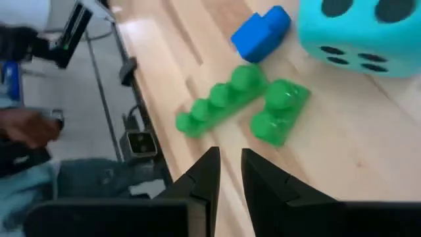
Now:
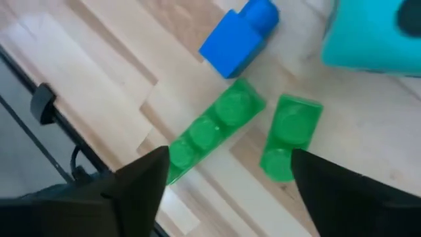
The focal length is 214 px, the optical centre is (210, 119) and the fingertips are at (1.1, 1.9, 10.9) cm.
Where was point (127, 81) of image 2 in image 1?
[184, 61]
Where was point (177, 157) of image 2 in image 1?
[196, 110]
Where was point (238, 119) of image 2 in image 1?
[243, 86]
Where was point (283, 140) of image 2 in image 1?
[271, 105]
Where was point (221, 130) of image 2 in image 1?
[230, 94]
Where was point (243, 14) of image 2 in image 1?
[264, 17]
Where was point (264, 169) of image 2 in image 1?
[252, 125]
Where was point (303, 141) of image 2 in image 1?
[283, 105]
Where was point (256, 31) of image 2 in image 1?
[270, 29]
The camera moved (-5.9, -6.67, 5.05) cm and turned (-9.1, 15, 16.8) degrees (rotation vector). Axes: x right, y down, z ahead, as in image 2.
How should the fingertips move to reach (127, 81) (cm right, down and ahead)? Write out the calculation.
Match in image 1: (184, 61)
Lens distortion: small
With the camera's turn undone = (184, 61) rotated by (9.1, -15, -16.8) degrees = (97, 37)
Disparity in y = 37 - 81 = -44 px
Pixels from centre = 37 - 119 = -82 px
Depth = (focal length · move down - pixels from centre · move ahead) / disparity = (214 · (-6.67) - (-82) · 5.05) / (-44) = (-1427.38 - (-414.1)) / (-44) = -1013.28 / (-44) = 23.0 cm
Right of the camera = (x - centre x) · depth / focal length = (127 - 210) · 23.0 / 214 = -8.9 cm
Down from the camera = (y - centre y) · depth / focal length = (81 - 119) · 23.0 / 214 = -4.1 cm
From the fingertips = (right, down, depth) - fingertips = (-8.9, -4.1, 23.0) - (1.1, 1.9, 10.9) = (-10.0, -6.0, 12.1) cm
Between the fingers? no
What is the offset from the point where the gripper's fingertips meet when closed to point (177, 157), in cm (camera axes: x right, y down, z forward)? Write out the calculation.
Match in image 1: (196, 110)
Lens distortion: small
With the camera's turn undone = (196, 110) rotated by (9.1, -15, -16.8) degrees = (130, 88)
Disparity in y = 88 - 157 = -69 px
Pixels from centre = 88 - 119 = -31 px
Depth = (focal length · move down - pixels from centre · move ahead) / disparity = (214 · (-6.67) - (-31) · 5.05) / (-69) = (-1427.38 - (-156.55)) / (-69) = -1270.83 / (-69) = 18.4 cm
Right of the camera = (x - centre x) · depth / focal length = (177 - 210) · 18.4 / 214 = -2.8 cm
Down from the camera = (y - centre y) · depth / focal length = (157 - 119) · 18.4 / 214 = 3.3 cm
From the fingertips = (right, down, depth) - fingertips = (-2.8, 3.3, 18.4) - (1.1, 1.9, 10.9) = (-3.9, 1.4, 7.5) cm
Between the fingers? no
